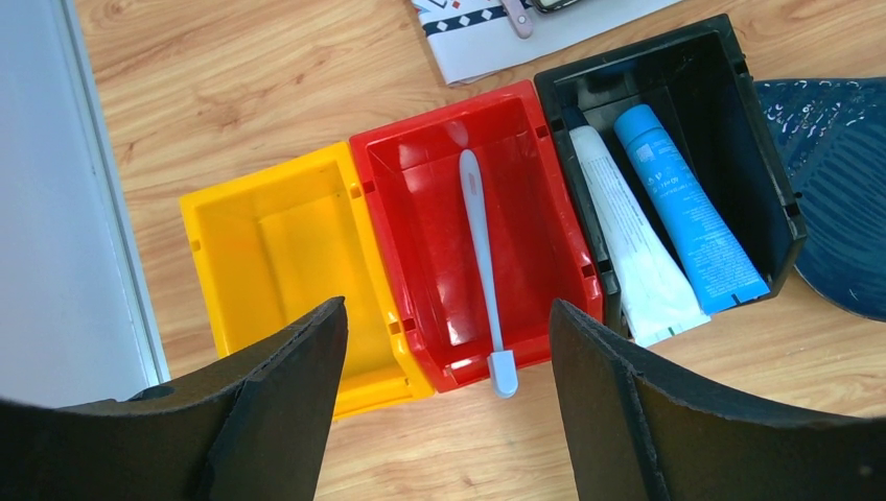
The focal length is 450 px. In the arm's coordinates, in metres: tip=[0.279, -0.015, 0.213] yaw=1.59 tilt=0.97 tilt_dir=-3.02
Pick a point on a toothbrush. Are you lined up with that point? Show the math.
Toothbrush: pixel (503, 365)
Where the gripper would land if lowered vertically: (481, 297)
Error right in the image: about 0.017 m
Error up in the image: about -0.041 m
Image right, in the arm's axes = (cos(yaw), sin(yaw)) = (cos(1.59), sin(1.59)) = (-0.019, 1.000)
Image up, in the arm's axes = (-sin(yaw), cos(yaw)) = (-1.000, -0.019)
Move = error right * image right + error up * image up = 0.017 * (-0.019, 1.000) + (-0.041) * (-1.000, -0.019) = (0.041, 0.018) m
Target = tip + move = (0.279, -0.015) + (0.041, 0.018) = (0.320, 0.003) m
Length of the move = sqrt(0.041^2 + 0.018^2) = 0.045 m
Lined up (within 0.02 m)? 0.045 >= 0.02, so no
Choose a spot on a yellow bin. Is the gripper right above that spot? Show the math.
Yellow bin: pixel (284, 249)
Where the gripper would land if lowered vertically: (481, 297)
Error right in the image: about -0.159 m
Error up in the image: about 0.035 m
Image right, in the arm's axes = (cos(yaw), sin(yaw)) = (cos(1.59), sin(1.59)) = (-0.019, 1.000)
Image up, in the arm's axes = (-sin(yaw), cos(yaw)) = (-1.000, -0.019)
Move = error right * image right + error up * image up = -0.159 * (-0.019, 1.000) + 0.035 * (-1.000, -0.019) = (-0.032, -0.160) m
Target = tip + move = (0.279, -0.015) + (-0.032, -0.160) = (0.247, -0.175) m
Length of the move = sqrt((-0.032)^2 + (-0.160)^2) = 0.163 m
Lined up (within 0.02 m)? 0.163 >= 0.02, so no
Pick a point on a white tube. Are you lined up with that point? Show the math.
White tube: pixel (659, 303)
Where the gripper would land if lowered vertically: (481, 297)
Error right in the image: about 0.116 m
Error up in the image: about 0.000 m
Image right, in the arm's axes = (cos(yaw), sin(yaw)) = (cos(1.59), sin(1.59)) = (-0.019, 1.000)
Image up, in the arm's axes = (-sin(yaw), cos(yaw)) = (-1.000, -0.019)
Move = error right * image right + error up * image up = 0.116 * (-0.019, 1.000) + 0.000 * (-1.000, -0.019) = (-0.002, 0.116) m
Target = tip + move = (0.279, -0.015) + (-0.002, 0.116) = (0.277, 0.101) m
Length of the move = sqrt((-0.002)^2 + 0.116^2) = 0.116 m
Lined up (within 0.02 m)? 0.116 >= 0.02, so no
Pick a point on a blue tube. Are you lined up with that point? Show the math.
Blue tube: pixel (727, 282)
Where the gripper would land if lowered vertically: (481, 297)
Error right in the image: about 0.158 m
Error up in the image: about 0.013 m
Image right, in the arm's axes = (cos(yaw), sin(yaw)) = (cos(1.59), sin(1.59)) = (-0.019, 1.000)
Image up, in the arm's axes = (-sin(yaw), cos(yaw)) = (-1.000, -0.019)
Move = error right * image right + error up * image up = 0.158 * (-0.019, 1.000) + 0.013 * (-1.000, -0.019) = (-0.016, 0.158) m
Target = tip + move = (0.279, -0.015) + (-0.016, 0.158) = (0.263, 0.143) m
Length of the move = sqrt((-0.016)^2 + 0.158^2) = 0.159 m
Lined up (within 0.02 m)? 0.159 >= 0.02, so no
